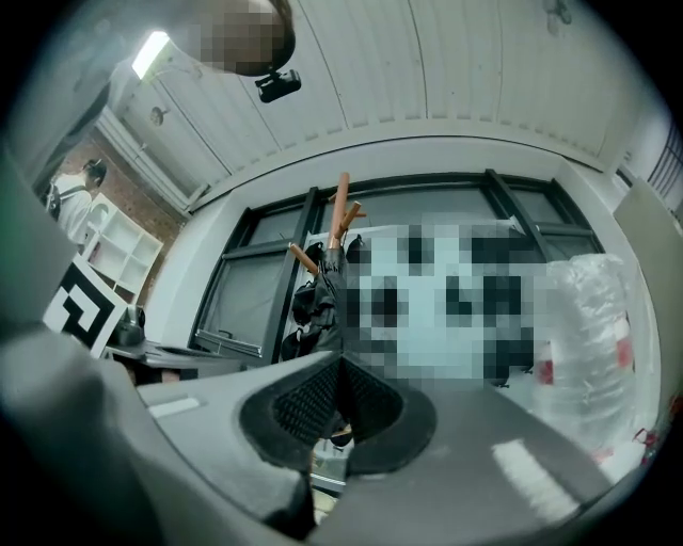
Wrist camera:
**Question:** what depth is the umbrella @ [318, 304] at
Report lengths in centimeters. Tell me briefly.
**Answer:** In this image, the depth of the umbrella @ [318, 304] is roughly 22.6cm.

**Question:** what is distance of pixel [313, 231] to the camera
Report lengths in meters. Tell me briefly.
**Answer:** Pixel [313, 231] lies at roughly 1.337m from the camera.

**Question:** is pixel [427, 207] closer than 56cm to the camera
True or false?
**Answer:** False.

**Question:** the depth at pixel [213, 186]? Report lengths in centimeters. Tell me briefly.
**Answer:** Measured from the camera, pixel [213, 186] is 172.7cm away.

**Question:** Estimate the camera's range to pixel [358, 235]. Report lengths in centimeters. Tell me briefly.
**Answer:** Seen from the camera, pixel [358, 235] lies at a depth of 110.7cm.

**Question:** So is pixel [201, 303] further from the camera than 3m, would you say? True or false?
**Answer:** False.

